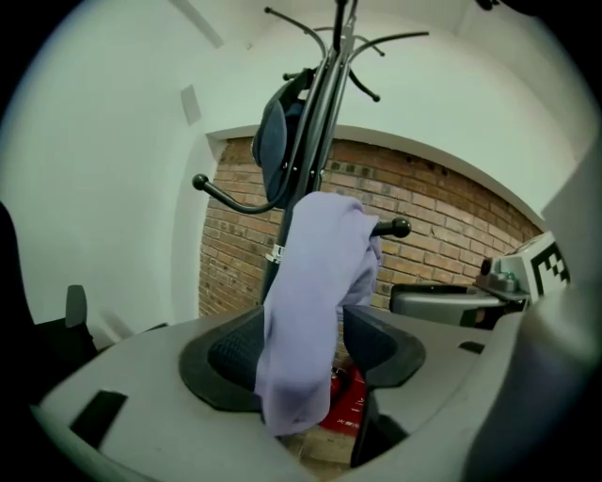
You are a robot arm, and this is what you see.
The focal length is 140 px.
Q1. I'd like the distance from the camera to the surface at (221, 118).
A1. 55.9 centimeters

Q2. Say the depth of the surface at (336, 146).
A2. 56.3 centimeters

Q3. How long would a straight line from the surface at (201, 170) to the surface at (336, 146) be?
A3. 74.2 centimeters

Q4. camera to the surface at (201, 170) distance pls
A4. 67.2 centimeters

